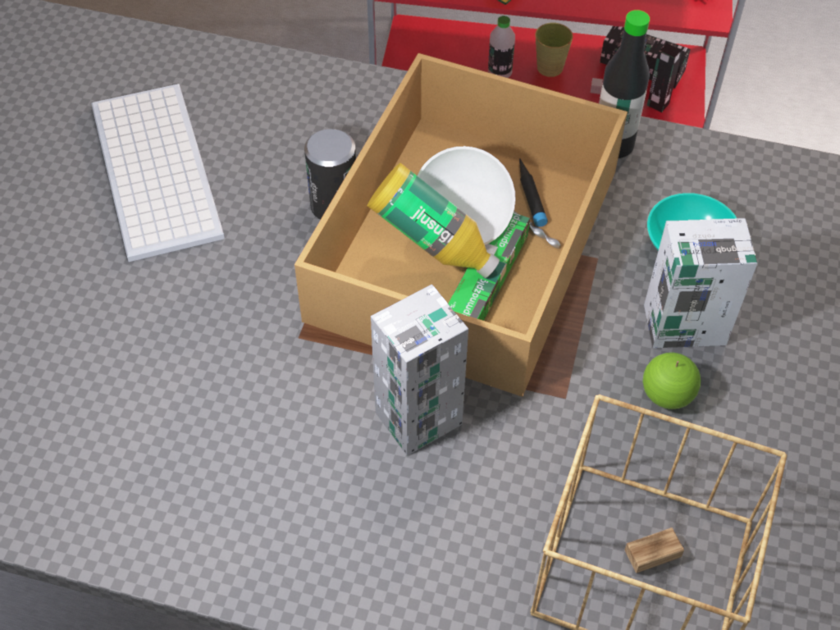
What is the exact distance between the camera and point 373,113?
1767 mm

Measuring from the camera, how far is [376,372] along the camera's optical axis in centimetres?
138.7

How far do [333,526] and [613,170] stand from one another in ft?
2.101

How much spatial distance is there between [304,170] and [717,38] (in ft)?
5.737

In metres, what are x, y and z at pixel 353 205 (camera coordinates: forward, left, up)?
(1.574, 0.087, 0.143)

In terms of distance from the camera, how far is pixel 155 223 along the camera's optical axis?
1.625 m

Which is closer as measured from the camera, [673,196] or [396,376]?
[396,376]

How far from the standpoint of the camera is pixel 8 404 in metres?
1.476

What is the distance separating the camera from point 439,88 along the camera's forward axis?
66.67 inches

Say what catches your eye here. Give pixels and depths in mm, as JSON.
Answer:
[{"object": "bottle", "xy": [628, 78], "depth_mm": 1598}, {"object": "bowl", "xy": [473, 187], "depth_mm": 1597}]

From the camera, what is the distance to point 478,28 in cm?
308.9

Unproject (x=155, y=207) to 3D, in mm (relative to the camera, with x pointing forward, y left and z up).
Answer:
(1637, 359, 145)

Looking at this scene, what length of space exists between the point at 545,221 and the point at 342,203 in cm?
28.7

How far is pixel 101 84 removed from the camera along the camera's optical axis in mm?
1798

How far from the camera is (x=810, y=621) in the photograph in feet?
4.332

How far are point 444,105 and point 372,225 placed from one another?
0.216m

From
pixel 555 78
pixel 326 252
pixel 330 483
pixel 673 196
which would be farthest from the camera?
pixel 555 78

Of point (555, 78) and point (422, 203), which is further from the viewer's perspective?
point (555, 78)
